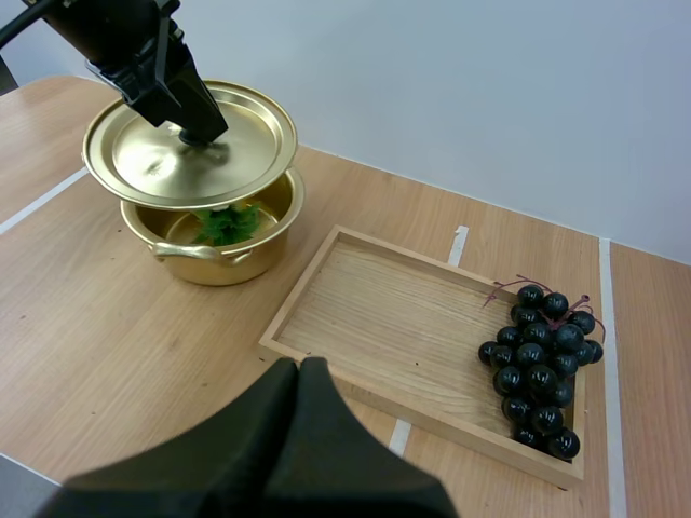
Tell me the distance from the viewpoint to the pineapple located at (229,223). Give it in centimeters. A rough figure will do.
Roughly 39 cm.
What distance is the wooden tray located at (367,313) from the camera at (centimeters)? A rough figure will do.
Close to 39 cm.
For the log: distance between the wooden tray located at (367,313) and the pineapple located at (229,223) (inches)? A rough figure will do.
approx 6 in
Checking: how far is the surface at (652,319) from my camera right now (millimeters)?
Its depth is about 428 mm.
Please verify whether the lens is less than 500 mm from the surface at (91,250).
yes
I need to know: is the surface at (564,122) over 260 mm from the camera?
yes
